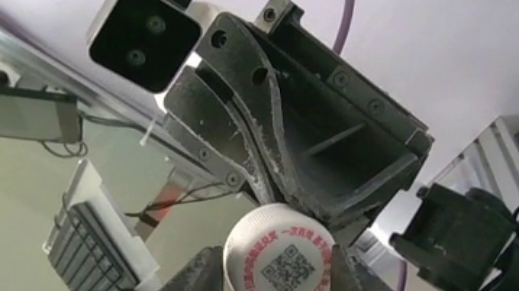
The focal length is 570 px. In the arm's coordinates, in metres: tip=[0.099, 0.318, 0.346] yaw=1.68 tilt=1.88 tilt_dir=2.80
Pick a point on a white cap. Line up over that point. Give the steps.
White cap: at (279, 248)
Spot straight below the gripper: (275, 257)
Error right in the image: about 0.004 m
Error up in the image: about -0.002 m
Image right, in the arm's axes = (cos(yaw), sin(yaw)) = (cos(1.68), sin(1.68)) = (-0.109, 0.994)
Image up, in the arm's axes = (-sin(yaw), cos(yaw)) = (-0.994, -0.109)
Move = error right * image right + error up * image up = 0.004 * (-0.109, 0.994) + (-0.002) * (-0.994, -0.109) = (0.002, 0.004) m
Target = tip + move = (0.099, 0.318) + (0.002, 0.004) = (0.101, 0.322) m
Length of the move = sqrt(0.002^2 + 0.004^2) = 0.004 m
Lined up before moving (within 0.02 m)? 0.004 < 0.02, so yes
